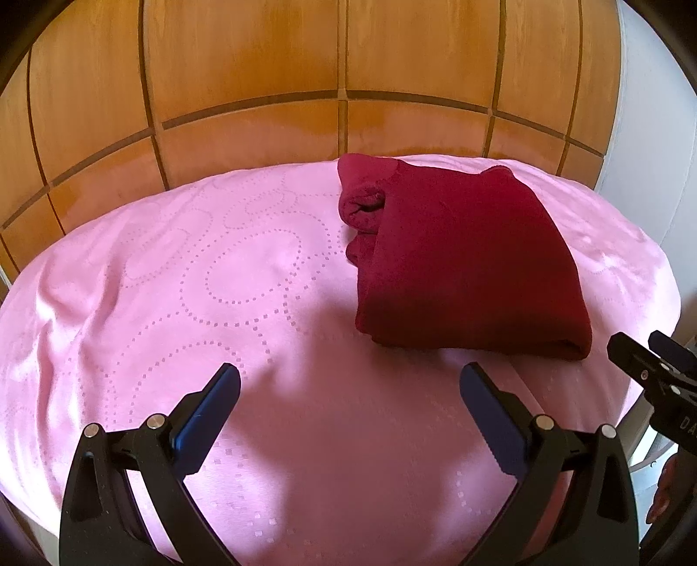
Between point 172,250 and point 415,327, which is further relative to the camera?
point 172,250

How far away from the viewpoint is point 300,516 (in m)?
0.11

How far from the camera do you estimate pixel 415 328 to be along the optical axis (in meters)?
0.16

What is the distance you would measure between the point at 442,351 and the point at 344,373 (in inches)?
2.86

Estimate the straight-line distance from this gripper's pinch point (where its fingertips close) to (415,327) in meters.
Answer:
0.05

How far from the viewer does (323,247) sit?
26.8 centimetres

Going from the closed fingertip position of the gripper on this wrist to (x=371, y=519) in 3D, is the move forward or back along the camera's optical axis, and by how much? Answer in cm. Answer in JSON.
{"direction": "back", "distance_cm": 2.3}

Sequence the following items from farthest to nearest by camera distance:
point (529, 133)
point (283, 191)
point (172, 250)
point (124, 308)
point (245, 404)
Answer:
point (529, 133), point (283, 191), point (172, 250), point (124, 308), point (245, 404)

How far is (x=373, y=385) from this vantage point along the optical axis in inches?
6.64

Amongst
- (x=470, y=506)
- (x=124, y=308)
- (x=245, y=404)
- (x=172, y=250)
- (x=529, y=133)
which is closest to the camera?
(x=470, y=506)

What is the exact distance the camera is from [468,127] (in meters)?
0.52

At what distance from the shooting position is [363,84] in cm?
41.1

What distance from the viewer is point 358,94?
1.397 feet

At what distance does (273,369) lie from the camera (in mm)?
177

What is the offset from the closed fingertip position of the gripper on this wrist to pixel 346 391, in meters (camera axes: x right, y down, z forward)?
(-0.002, 0.028, 0.035)

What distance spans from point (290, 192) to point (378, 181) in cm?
18.2

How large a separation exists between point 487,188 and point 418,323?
0.638 ft

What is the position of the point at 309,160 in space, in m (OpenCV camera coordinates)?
(-0.085, -0.279, 0.505)

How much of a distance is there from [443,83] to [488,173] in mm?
331

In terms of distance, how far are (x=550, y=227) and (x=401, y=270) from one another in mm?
192

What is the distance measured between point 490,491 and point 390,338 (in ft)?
0.39

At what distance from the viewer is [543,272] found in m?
0.18

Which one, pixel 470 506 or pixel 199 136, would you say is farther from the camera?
pixel 199 136

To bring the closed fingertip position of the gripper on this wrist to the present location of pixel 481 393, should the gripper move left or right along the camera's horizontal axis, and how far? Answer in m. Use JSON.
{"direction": "right", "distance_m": 0.050}

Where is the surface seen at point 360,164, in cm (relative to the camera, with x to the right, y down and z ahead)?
(1.0, -13.4, 25.6)

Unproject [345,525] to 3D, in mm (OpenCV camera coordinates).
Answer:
(-3, 125, 105)

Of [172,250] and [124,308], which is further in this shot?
[172,250]
